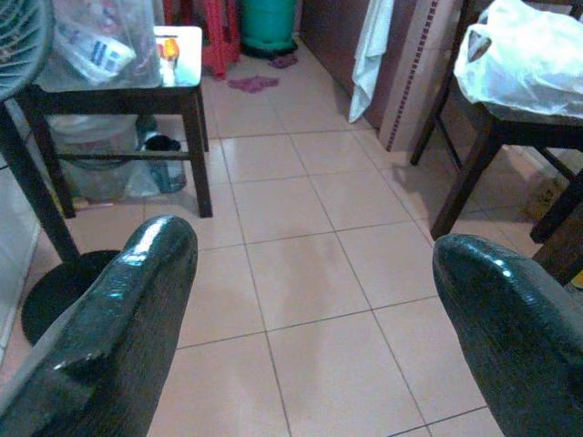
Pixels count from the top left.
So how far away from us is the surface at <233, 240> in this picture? 104.3 cm
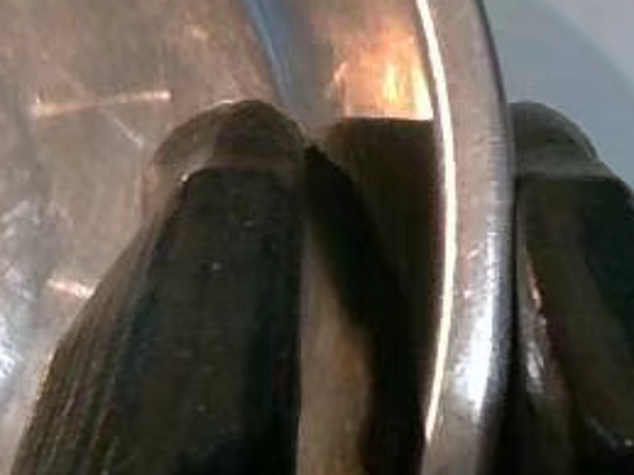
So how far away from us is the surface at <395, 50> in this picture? 8.5 cm
